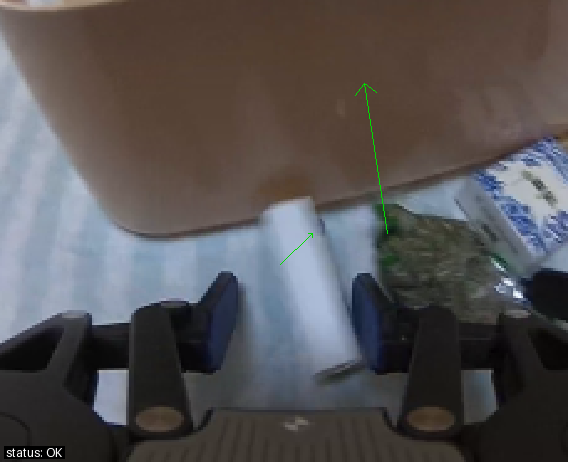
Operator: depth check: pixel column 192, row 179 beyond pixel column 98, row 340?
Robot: yes
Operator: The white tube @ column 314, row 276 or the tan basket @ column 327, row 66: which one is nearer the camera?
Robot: the tan basket
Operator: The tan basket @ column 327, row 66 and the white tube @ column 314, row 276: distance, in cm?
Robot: 6.6 cm
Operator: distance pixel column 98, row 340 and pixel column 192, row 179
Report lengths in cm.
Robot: 6.5 cm
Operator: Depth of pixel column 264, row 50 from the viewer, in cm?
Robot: 10.3 cm
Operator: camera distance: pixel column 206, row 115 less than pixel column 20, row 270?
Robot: yes
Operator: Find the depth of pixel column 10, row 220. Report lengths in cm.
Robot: 17.5 cm
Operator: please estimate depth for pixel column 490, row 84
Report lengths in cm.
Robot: 14.2 cm
